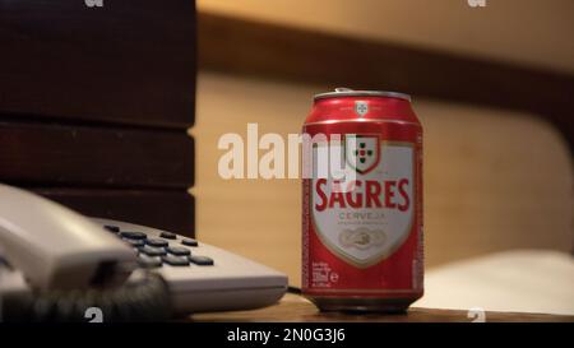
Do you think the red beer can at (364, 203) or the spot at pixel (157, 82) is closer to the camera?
The red beer can at (364, 203).
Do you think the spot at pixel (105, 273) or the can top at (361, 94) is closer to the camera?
The spot at pixel (105, 273).
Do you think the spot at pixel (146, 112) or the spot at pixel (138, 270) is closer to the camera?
The spot at pixel (138, 270).
